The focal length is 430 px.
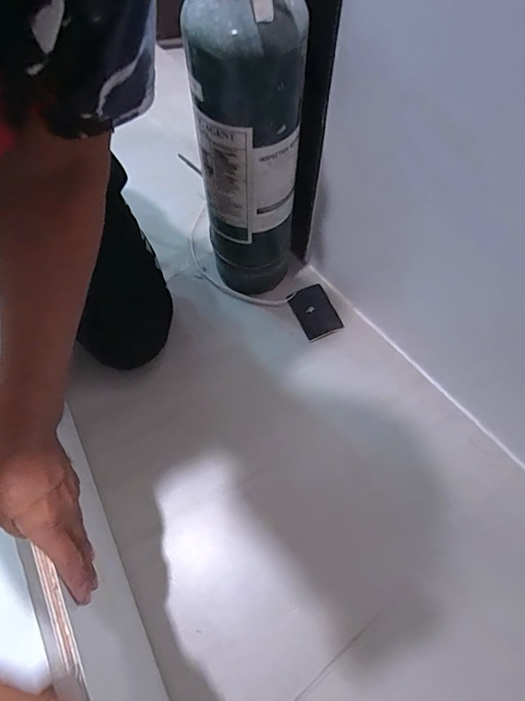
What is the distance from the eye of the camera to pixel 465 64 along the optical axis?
33.1 cm

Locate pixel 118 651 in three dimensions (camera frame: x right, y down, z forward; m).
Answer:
(-0.177, 0.369, 0.530)

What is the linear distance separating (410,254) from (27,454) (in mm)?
497

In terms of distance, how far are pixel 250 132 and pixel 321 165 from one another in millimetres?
158

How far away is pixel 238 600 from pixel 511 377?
0.452 metres

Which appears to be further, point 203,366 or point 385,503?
point 203,366

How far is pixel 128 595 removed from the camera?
1.852ft

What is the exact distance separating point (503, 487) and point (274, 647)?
0.366 meters

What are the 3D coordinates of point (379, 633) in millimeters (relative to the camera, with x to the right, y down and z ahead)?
(145, 352, 540)

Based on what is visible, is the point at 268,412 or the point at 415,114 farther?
the point at 268,412

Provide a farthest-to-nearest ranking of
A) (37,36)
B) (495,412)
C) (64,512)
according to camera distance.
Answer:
(495,412) > (64,512) > (37,36)

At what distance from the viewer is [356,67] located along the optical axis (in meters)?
0.454

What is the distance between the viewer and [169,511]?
2.003 feet

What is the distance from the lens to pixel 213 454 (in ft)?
2.112

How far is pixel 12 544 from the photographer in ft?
1.938

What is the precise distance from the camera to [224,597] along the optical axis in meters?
0.570

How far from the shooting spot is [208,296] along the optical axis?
29.92 inches

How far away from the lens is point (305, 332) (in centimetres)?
73.8

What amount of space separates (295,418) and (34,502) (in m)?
0.399

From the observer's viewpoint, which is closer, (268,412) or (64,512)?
(64,512)

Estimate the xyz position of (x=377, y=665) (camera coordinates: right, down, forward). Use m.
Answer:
(0.139, 0.382, 0.527)

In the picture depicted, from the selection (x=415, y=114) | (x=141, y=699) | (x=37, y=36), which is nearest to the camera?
(x=37, y=36)

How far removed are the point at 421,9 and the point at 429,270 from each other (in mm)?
288
